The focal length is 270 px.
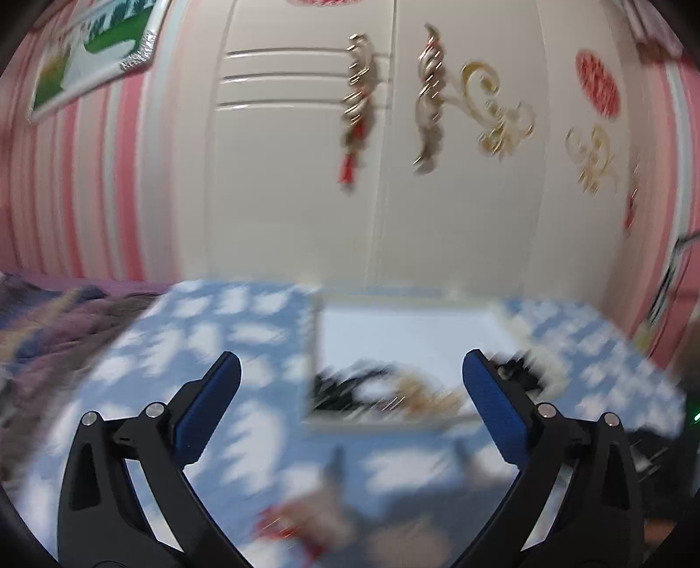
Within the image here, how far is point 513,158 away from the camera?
45.0 centimetres

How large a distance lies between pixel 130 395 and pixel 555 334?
2.219 feet

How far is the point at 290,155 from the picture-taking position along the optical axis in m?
0.422

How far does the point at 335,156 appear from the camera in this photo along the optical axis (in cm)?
43.0

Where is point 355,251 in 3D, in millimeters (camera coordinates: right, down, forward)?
(9, -60, 502)

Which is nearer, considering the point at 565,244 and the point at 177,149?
the point at 177,149

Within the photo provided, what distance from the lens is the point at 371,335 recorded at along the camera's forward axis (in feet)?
1.264

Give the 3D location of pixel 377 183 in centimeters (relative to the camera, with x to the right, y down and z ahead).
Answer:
(4.9, -17.8, 45.5)

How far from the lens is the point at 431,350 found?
1.192ft

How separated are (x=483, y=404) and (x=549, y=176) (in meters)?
0.642

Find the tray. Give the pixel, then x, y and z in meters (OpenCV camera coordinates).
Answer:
(394, 422), at (0.041, 0.127, 0.222)

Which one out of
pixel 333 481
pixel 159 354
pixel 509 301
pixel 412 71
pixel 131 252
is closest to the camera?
pixel 333 481

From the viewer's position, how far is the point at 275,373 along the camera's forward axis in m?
0.293

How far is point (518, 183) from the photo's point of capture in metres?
0.474

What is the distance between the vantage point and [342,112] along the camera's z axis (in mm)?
396

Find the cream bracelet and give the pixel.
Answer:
[420,394]

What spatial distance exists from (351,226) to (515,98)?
464mm

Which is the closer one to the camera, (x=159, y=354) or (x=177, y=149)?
(x=159, y=354)

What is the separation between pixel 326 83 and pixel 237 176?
228 mm
